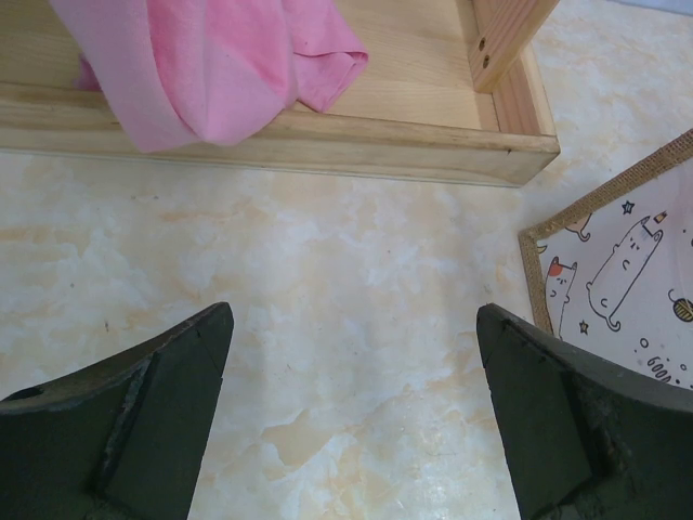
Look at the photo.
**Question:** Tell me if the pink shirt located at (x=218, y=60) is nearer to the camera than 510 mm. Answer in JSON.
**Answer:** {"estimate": true}

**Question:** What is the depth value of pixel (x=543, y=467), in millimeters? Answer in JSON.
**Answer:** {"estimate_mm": 98}

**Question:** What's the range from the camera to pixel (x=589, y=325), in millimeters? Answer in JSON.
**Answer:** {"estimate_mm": 267}

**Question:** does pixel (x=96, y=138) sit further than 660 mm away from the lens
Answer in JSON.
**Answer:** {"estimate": false}

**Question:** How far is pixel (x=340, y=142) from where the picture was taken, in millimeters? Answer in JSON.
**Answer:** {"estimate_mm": 293}

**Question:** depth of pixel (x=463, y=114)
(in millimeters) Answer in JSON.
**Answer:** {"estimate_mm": 378}

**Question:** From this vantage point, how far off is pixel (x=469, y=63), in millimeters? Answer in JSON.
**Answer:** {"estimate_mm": 398}

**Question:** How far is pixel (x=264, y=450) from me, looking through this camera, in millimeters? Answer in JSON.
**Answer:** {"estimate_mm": 253}

